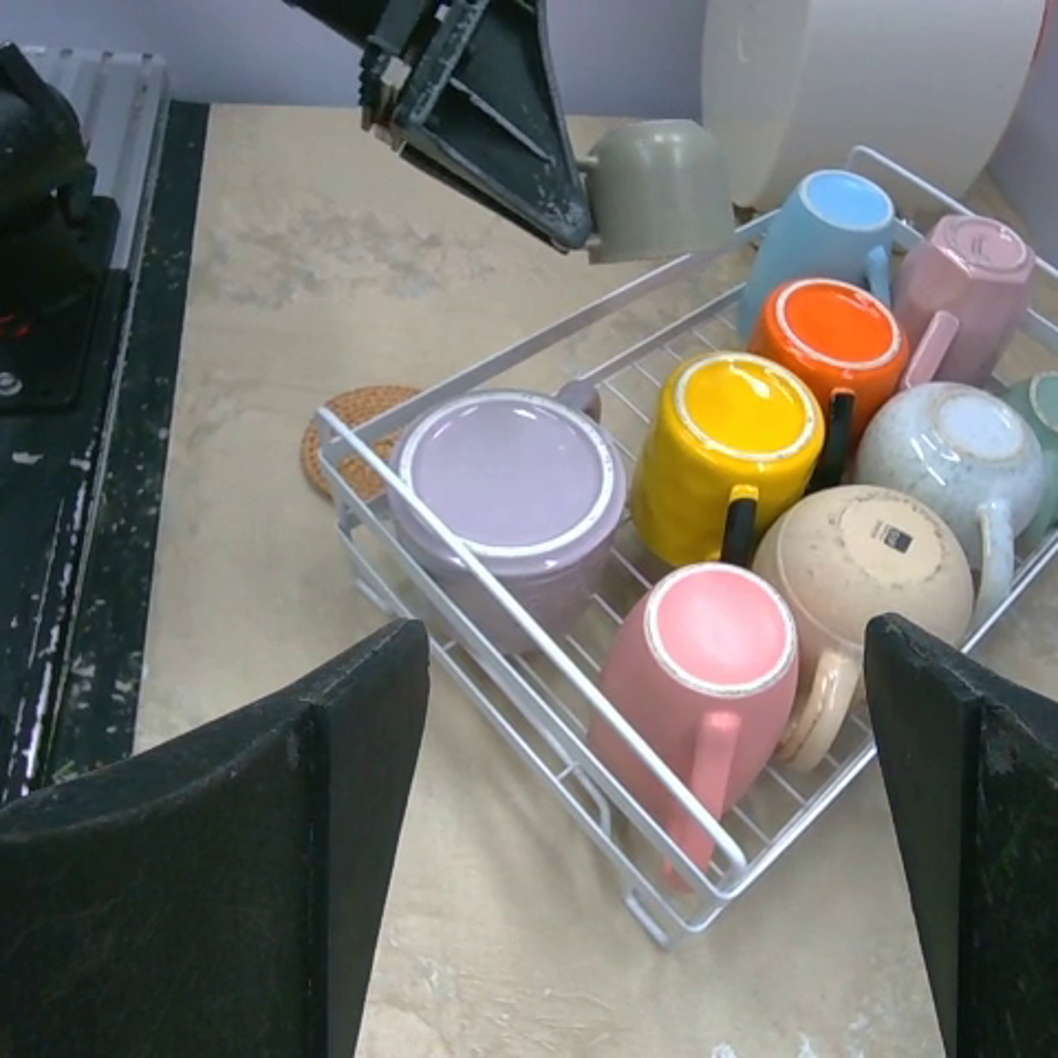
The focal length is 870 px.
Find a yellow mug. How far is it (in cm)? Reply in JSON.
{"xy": [732, 450], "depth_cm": 39.9}
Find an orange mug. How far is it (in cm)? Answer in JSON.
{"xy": [825, 329], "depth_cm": 46.0}
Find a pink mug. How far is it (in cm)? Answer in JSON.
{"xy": [704, 660], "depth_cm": 31.3}
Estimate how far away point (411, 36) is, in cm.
30.2
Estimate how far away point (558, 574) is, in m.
0.36
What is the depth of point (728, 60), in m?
0.68
